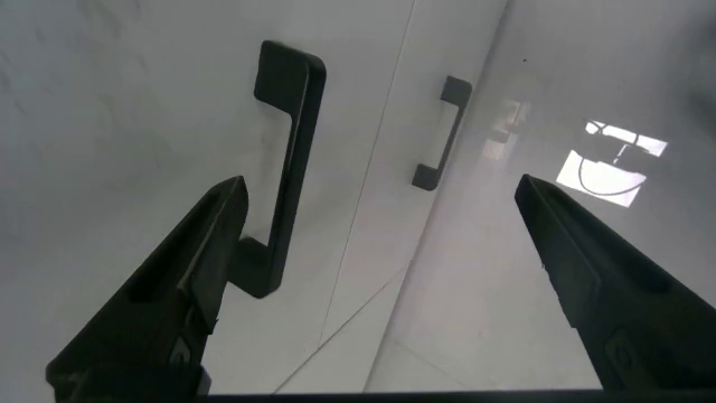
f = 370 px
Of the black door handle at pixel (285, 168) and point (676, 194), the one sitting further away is point (676, 194).
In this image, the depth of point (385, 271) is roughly 40.1 centimetres.
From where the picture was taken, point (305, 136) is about 14.8 centimetres away.
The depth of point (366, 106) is 22.7 centimetres.
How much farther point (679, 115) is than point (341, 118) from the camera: 19.4 centimetres.
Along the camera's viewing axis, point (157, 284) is 8.2 centimetres out.
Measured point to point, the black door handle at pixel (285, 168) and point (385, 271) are 27.3 centimetres apart.
